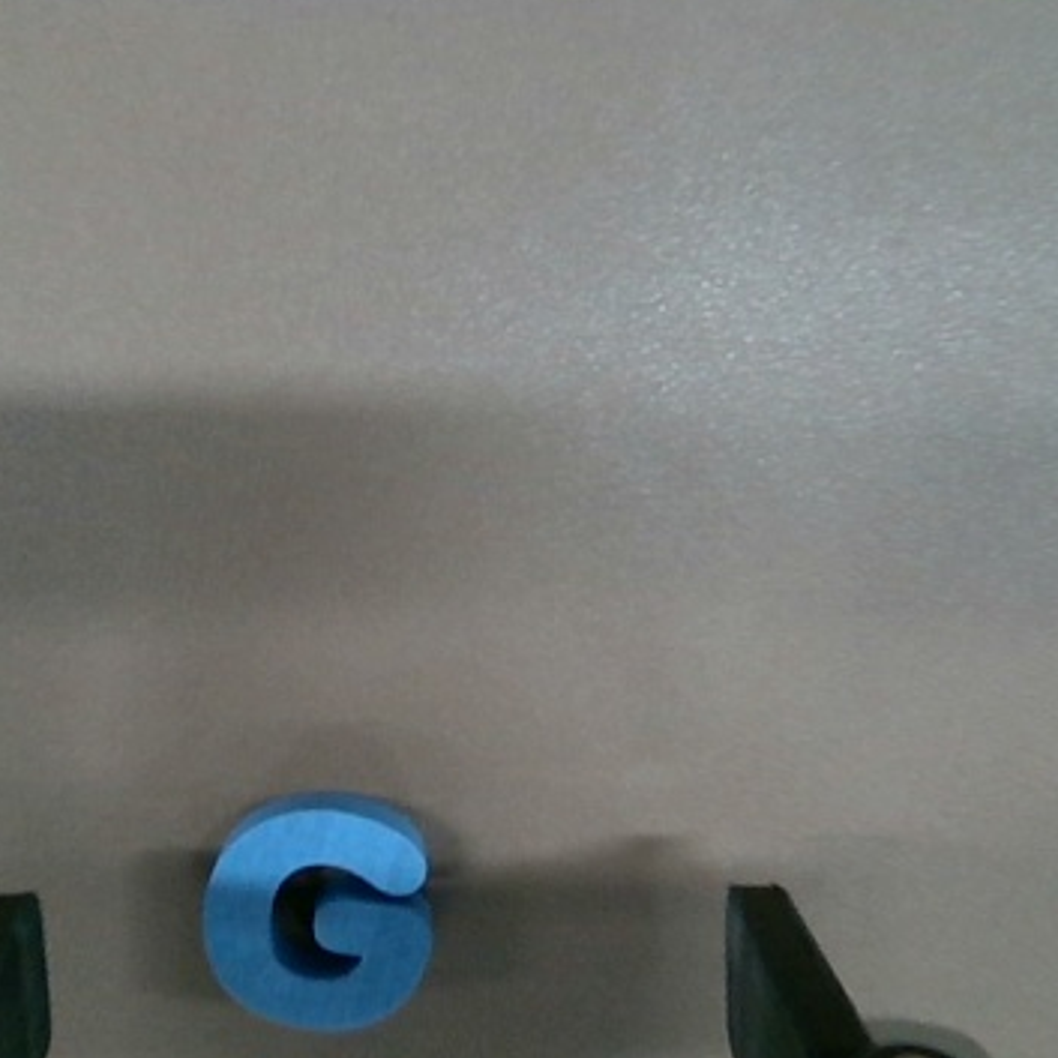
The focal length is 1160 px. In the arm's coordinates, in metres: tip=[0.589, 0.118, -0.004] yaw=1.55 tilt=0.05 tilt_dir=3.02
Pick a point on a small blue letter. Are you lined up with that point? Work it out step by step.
Small blue letter: at (343, 978)
Spot straight below the gripper: (388, 909)
Offset right in the picture ≈ -0.006 m
Offset up in the picture ≈ -0.007 m
Picture right, in the arm's axes = (cos(yaw), sin(yaw)) = (cos(1.55), sin(1.55)) = (0.021, 1.000)
Picture up, in the arm's axes = (-sin(yaw), cos(yaw)) = (-1.000, 0.021)
Move = offset right · picture right + offset up · picture up = -0.006 · (0.021, 1.000) + (-0.007) · (-1.000, 0.021) = (0.007, -0.006) m
Goal = tip + move = (0.589, 0.118) + (0.007, -0.006) = (0.596, 0.112) m
Length of the move = √(0.007² + (-0.006)²) = 0.009 m
Lined up (within 0.02 m)? 0.009 < 0.02, so yes
